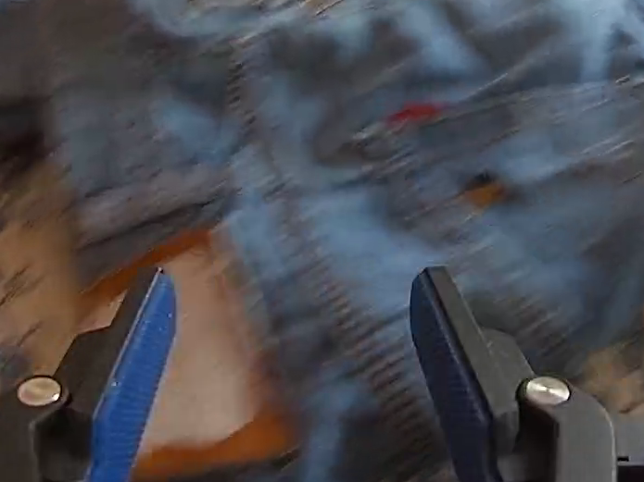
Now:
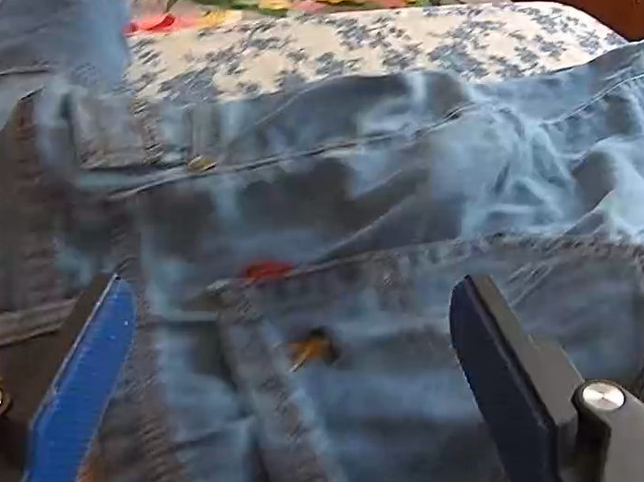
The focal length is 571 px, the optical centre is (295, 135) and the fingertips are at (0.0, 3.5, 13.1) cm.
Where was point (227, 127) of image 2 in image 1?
out of view
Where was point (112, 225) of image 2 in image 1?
[226, 79]
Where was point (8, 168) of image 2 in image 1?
[87, 19]
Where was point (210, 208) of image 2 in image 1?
[340, 50]
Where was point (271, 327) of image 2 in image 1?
[440, 174]
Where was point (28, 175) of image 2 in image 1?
[117, 26]
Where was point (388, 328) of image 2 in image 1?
[555, 168]
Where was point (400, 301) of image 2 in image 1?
[561, 140]
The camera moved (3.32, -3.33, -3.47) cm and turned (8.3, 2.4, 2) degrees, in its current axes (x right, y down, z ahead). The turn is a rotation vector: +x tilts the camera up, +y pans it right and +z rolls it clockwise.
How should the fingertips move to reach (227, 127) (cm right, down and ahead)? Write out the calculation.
Same point in image 1: out of view, so can't triangulate
Estimated depth ≈ 28.1 cm
Right of the camera = (x − centre x) × depth ÷ focal length = (227 − 295) × 28.1 ÷ 571 = -3.3 cm
Down from the camera = (y − centre y) × depth ÷ focal length = (127 − 135) × 28.1 ÷ 571 = -0.4 cm
Offset = (right, down, depth) − fingertips = (-3.3, -0.4, 28.1) − (0.0, 3.5, 13.1) = (-3.3, -3.9, 15.0) cm
Would closing now pinch that exact spot? no
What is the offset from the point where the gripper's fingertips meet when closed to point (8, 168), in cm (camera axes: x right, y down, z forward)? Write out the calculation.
Same point in image 1: (87, 19)
Lens distortion: too large to triangulate
Estimated depth ≈ 23.2 cm
Right of the camera ≈ -12.8 cm
Down from the camera ≈ 1.5 cm
Offset = (right, down, depth) − fingertips = (-12.8, 1.5, 23.2) − (0.0, 3.5, 13.1) = (-12.8, -2.0, 10.1) cm
Would closing now pinch that exact spot? no
